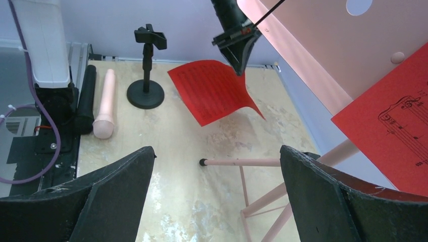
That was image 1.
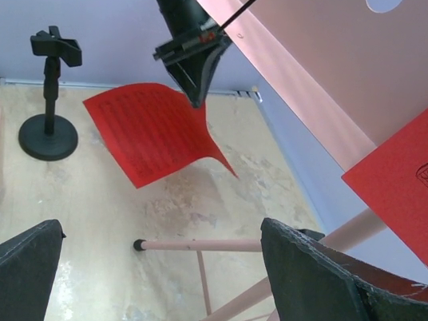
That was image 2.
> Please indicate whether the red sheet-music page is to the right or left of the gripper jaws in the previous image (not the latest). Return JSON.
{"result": "right"}
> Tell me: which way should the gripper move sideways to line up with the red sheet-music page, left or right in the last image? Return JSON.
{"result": "right"}
